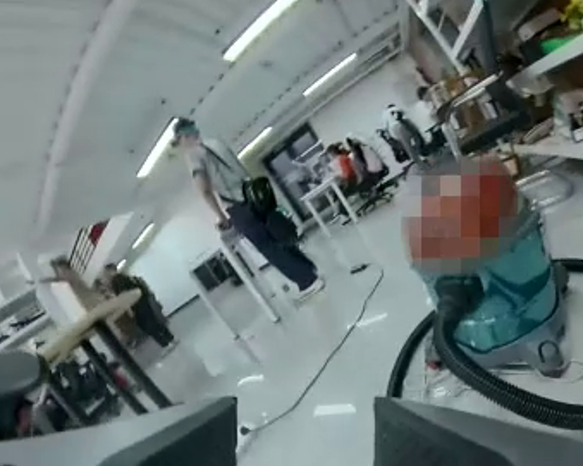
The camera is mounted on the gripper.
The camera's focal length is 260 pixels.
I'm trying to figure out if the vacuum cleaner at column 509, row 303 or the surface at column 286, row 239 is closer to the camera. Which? The vacuum cleaner at column 509, row 303
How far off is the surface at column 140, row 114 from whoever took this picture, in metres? 3.292 m
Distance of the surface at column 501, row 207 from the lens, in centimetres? 42.3 cm
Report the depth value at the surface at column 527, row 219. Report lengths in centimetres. 40.3 cm
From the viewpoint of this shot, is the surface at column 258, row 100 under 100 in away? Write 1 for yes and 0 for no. 0
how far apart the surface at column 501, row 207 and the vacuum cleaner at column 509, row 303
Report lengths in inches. 8.0 in
